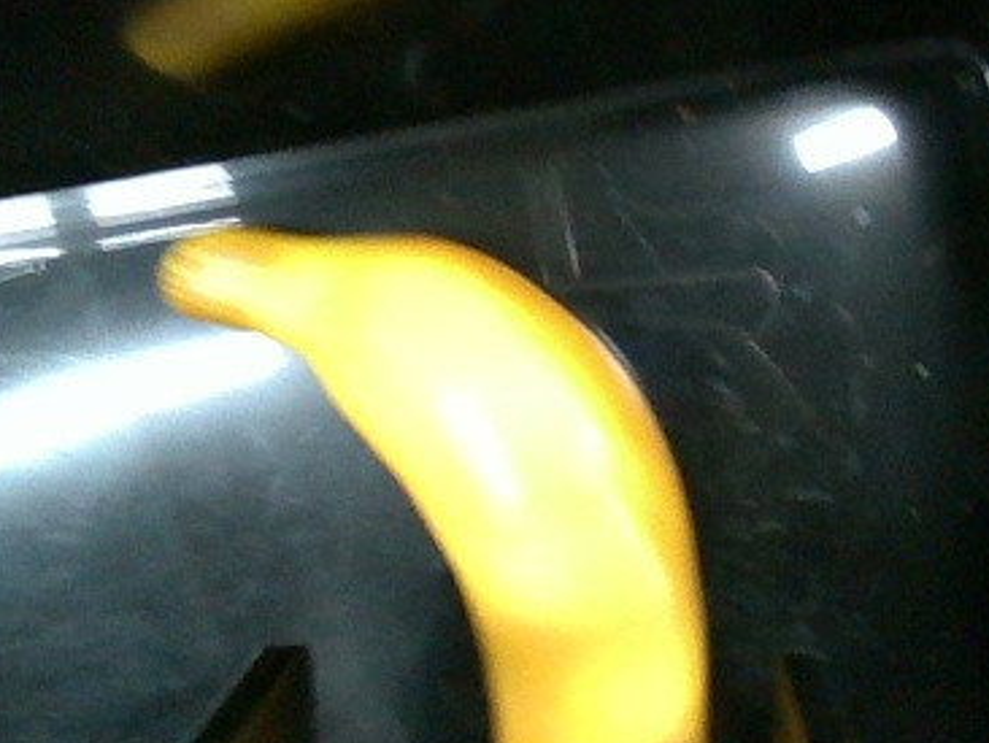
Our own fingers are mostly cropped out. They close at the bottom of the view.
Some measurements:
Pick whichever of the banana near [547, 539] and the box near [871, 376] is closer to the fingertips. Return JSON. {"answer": "banana"}
